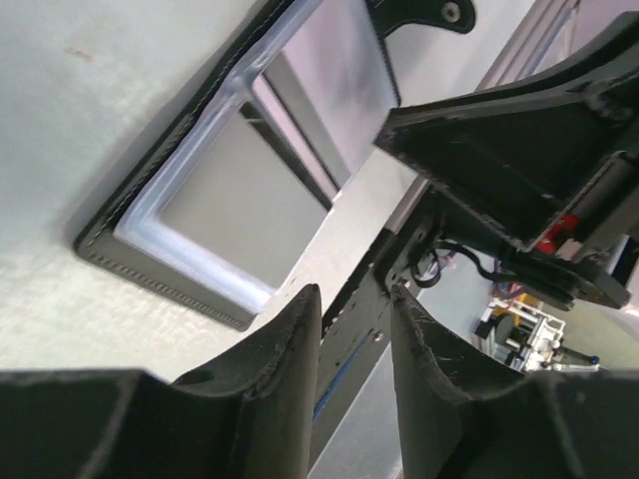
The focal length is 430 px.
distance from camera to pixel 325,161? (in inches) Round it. 8
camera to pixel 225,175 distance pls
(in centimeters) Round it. 17
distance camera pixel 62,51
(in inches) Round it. 5
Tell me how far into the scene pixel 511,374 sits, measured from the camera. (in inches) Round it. 3
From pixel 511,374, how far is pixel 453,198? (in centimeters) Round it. 13
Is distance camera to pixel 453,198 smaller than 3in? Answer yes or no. no
